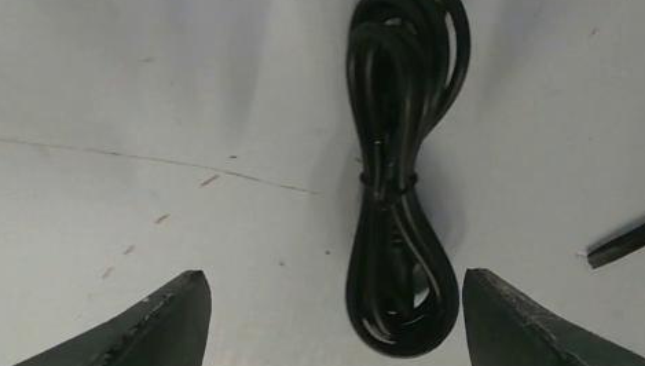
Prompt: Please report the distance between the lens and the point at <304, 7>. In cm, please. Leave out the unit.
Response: 15.7

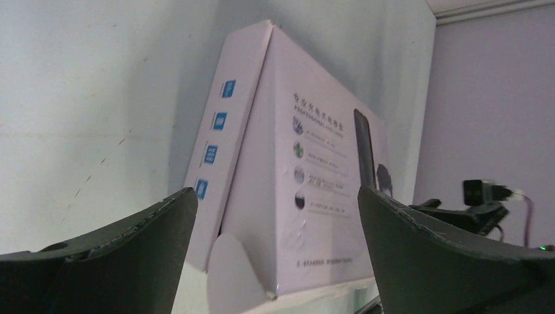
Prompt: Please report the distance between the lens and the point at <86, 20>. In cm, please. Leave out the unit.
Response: 18.7

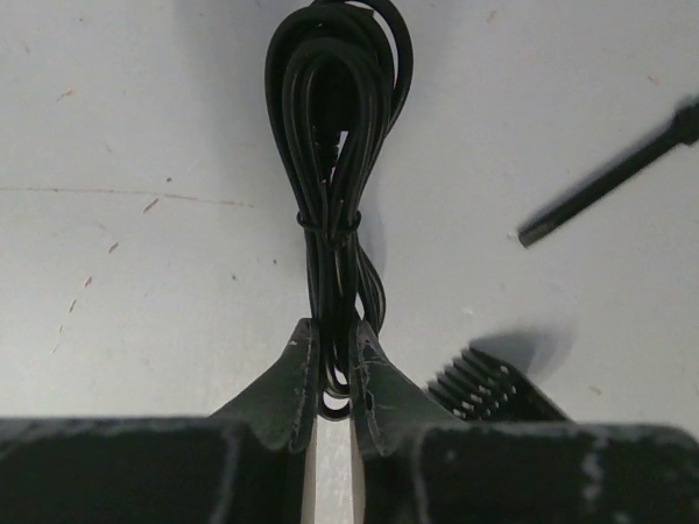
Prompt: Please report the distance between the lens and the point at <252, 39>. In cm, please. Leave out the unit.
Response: 13.9

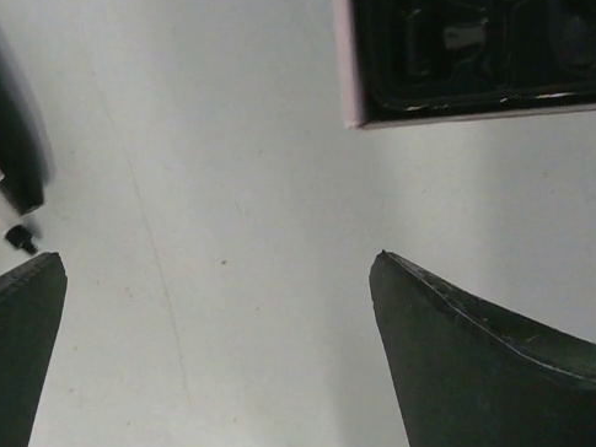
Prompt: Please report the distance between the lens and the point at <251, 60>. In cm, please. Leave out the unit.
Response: 29.9

